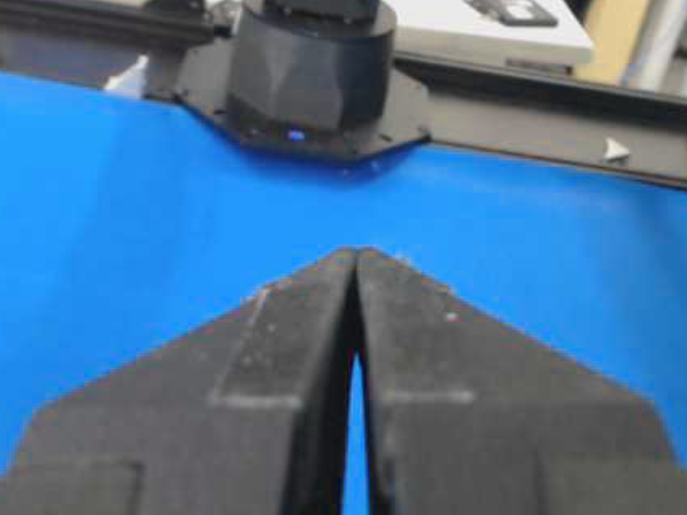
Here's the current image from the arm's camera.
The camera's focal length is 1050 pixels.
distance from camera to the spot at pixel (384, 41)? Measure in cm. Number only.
75.3

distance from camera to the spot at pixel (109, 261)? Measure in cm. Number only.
62.3

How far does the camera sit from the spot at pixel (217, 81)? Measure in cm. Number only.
79.4

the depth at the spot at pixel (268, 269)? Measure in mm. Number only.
648

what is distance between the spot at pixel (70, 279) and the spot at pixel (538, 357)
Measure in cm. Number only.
53.0

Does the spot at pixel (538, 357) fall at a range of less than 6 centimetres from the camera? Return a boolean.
false

